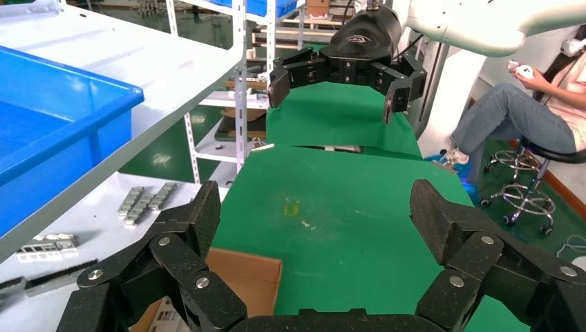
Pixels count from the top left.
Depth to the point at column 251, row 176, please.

80.6 cm.

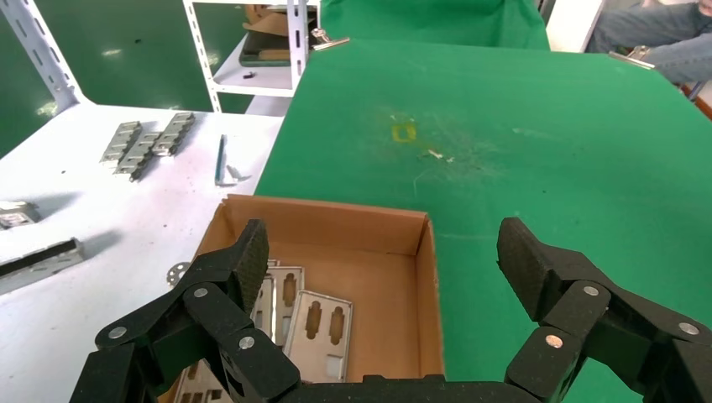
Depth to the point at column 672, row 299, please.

32.0 cm.

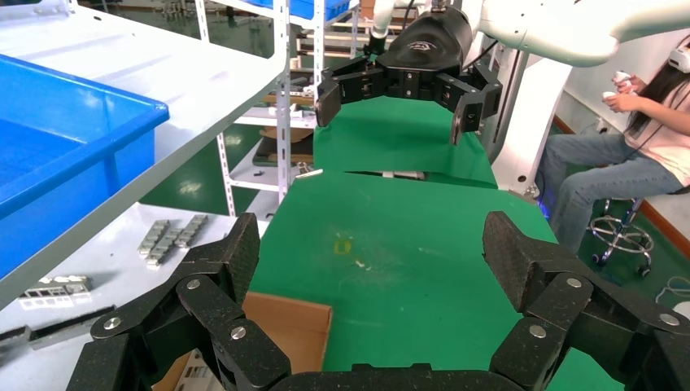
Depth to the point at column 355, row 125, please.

135.5 cm.

